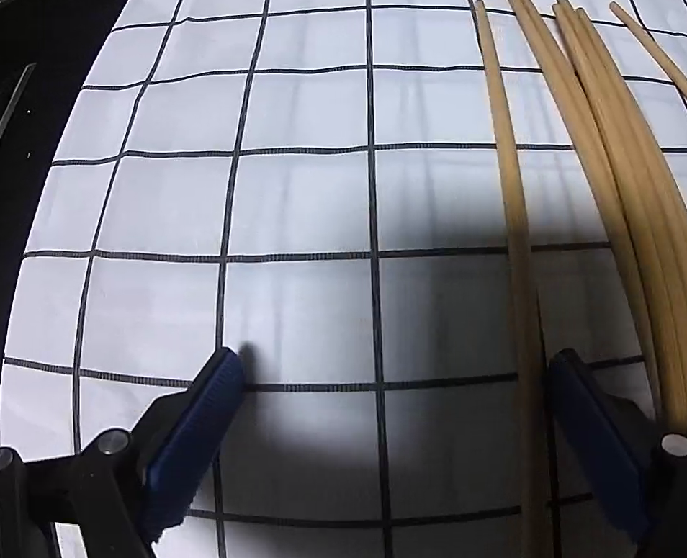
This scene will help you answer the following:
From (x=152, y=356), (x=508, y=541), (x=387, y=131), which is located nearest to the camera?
(x=508, y=541)

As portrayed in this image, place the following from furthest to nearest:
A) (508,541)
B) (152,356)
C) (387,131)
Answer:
1. (387,131)
2. (152,356)
3. (508,541)

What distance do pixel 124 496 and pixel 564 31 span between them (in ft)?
0.694

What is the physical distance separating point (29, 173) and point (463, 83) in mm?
195

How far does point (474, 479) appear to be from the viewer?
0.351ft

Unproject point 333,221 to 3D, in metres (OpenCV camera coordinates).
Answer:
(-0.003, -0.018, 0.135)

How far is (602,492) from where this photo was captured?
7.0 centimetres

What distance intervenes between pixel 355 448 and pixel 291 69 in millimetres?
136

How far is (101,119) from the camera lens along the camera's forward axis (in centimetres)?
15.2

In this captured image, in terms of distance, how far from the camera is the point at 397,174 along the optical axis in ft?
0.456

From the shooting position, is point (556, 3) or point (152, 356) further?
point (556, 3)

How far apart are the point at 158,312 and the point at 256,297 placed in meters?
0.032

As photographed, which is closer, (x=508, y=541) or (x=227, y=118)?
(x=508, y=541)

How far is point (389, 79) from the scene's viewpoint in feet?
0.500

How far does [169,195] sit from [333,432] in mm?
92

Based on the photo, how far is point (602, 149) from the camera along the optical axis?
13.2 centimetres

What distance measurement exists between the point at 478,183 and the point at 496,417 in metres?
0.074

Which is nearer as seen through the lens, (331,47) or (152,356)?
(152,356)

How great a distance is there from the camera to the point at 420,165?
0.457 feet

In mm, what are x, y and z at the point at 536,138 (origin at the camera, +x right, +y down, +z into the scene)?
(68, -49, 139)

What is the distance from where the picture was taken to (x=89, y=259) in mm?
133

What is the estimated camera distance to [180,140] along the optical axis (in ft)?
0.486

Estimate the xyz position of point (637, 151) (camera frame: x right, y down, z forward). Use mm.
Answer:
(103, -43, 125)
